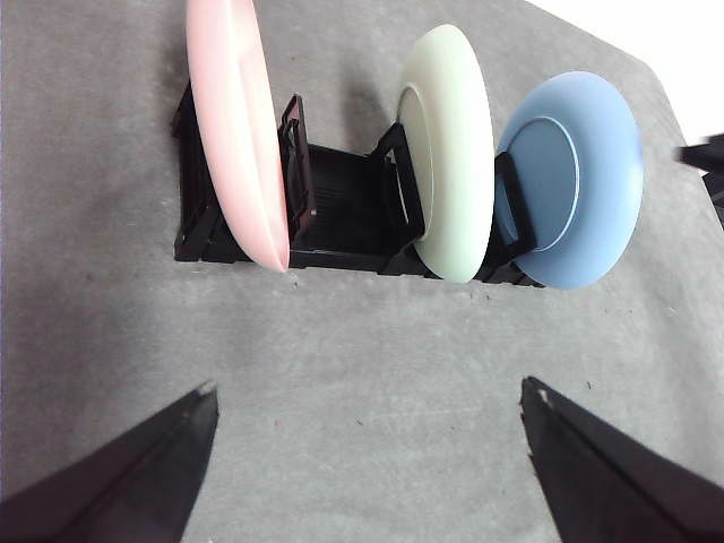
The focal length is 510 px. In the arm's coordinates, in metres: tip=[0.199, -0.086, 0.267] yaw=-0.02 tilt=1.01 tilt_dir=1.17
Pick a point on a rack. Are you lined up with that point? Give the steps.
Rack: at (341, 204)
Going straight down, the gripper lands at: (164, 510)
Error right in the picture ~ 0.099 m
Error up in the picture ~ 0.255 m
Picture right, in the arm's axes = (cos(yaw), sin(yaw)) = (cos(-0.02), sin(-0.02)) = (1.000, -0.020)
Picture up, in the arm's axes = (-sin(yaw), cos(yaw)) = (0.020, 1.000)
Move = error right * picture right + error up * picture up = 0.099 * (1.000, -0.020) + 0.255 * (0.020, 1.000) = (0.104, 0.253) m
Target = tip + move = (0.199, -0.086) + (0.104, 0.253) = (0.303, 0.167) m
Distance to move = sqrt(0.104**2 + 0.253**2) = 0.274 m
Lined up (within 0.02 m)? 0.274 >= 0.02, so no
